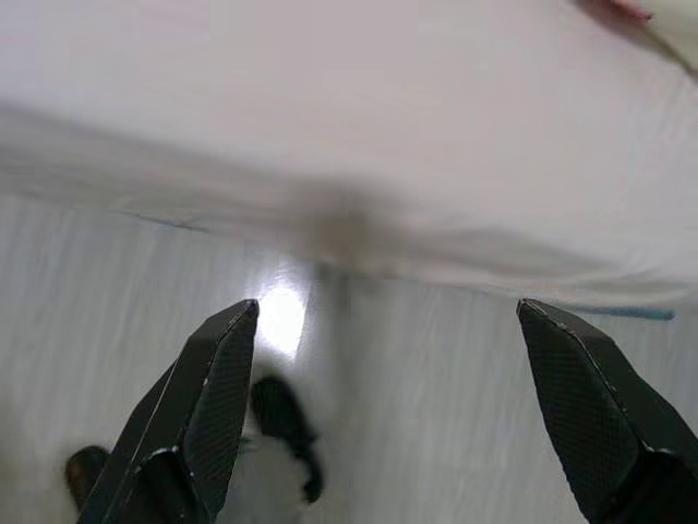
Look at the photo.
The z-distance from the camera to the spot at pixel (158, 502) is 0.068 metres.
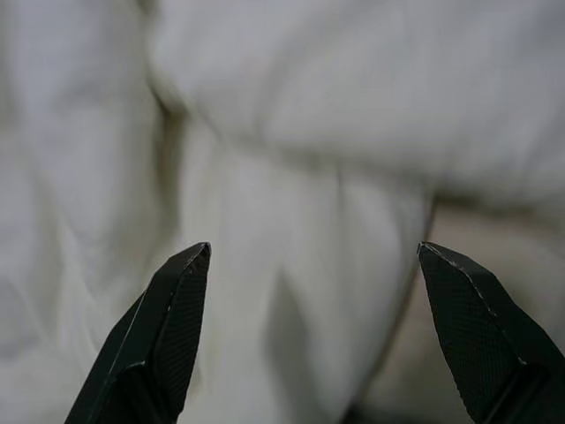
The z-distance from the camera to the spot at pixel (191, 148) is 0.228 metres.
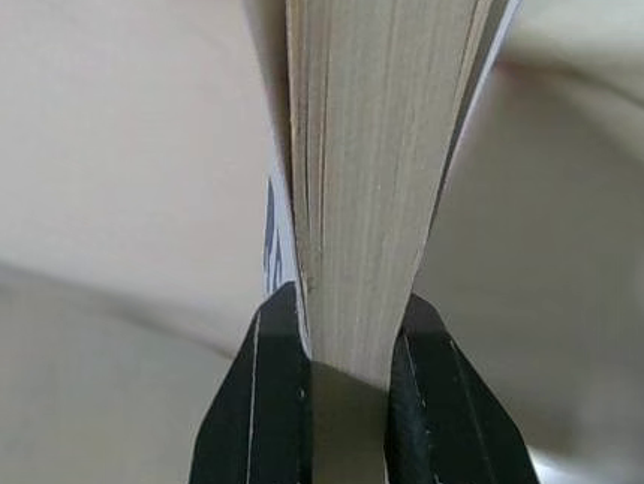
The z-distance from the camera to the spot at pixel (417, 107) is 0.074 metres.
